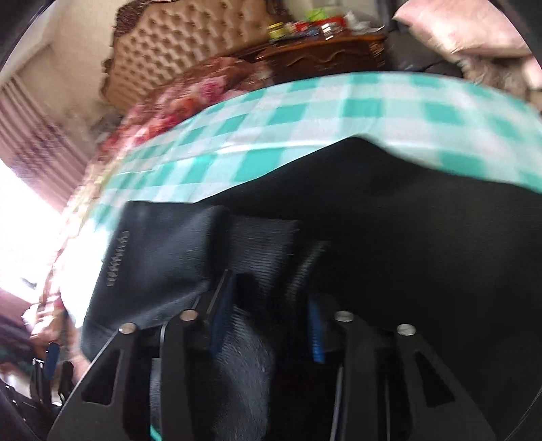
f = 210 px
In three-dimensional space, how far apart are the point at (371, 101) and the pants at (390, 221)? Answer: Around 21.1 cm.
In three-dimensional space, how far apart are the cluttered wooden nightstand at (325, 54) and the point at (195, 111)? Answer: Around 62.3 cm.
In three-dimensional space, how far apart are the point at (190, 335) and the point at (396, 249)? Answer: Around 11.6 cm.
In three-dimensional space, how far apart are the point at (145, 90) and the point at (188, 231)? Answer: Around 208.9 cm.
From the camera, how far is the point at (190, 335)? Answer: Around 6.7 cm.
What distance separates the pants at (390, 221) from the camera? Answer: Around 11.7 cm.
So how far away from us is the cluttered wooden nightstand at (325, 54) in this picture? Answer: Around 65.5 cm.
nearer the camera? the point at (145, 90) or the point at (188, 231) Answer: The point at (188, 231).
